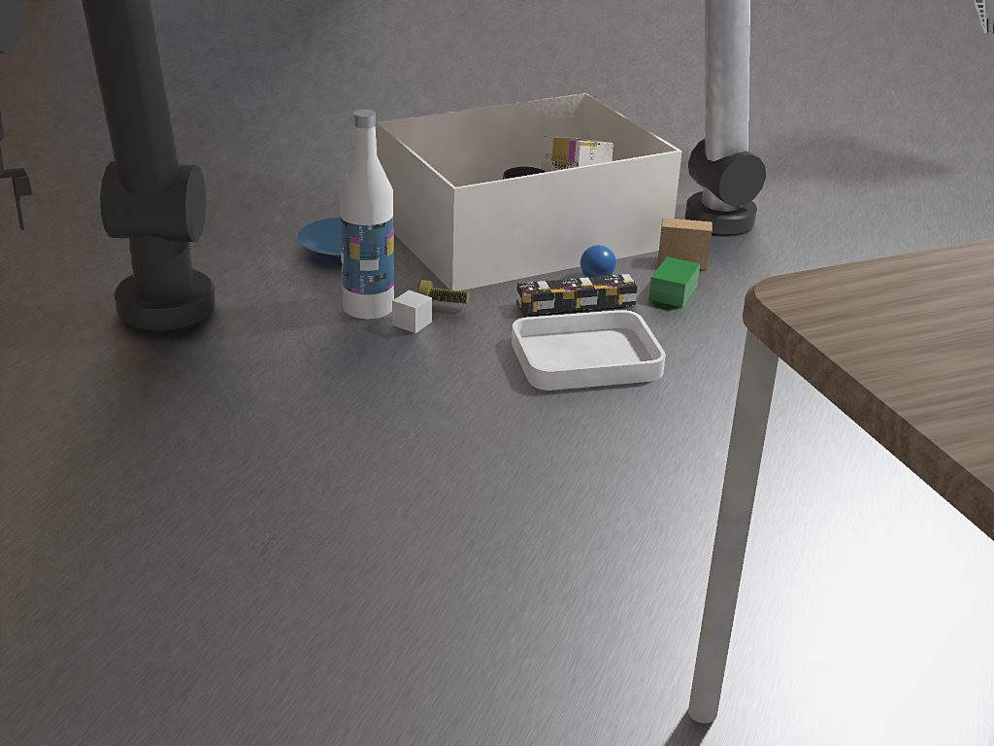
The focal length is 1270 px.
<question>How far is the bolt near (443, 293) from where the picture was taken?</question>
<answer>1.89 m, roughly.</answer>
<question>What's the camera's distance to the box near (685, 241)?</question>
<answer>Somewhere near 2.02 m.</answer>
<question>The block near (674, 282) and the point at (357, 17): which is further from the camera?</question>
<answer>Looks like the point at (357, 17).</answer>
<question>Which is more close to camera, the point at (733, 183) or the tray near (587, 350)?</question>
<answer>The tray near (587, 350) is closer to the camera.</answer>
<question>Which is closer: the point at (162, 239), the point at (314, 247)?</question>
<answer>The point at (162, 239), I think.</answer>
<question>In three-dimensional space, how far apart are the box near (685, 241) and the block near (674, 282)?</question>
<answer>About 0.13 m.</answer>
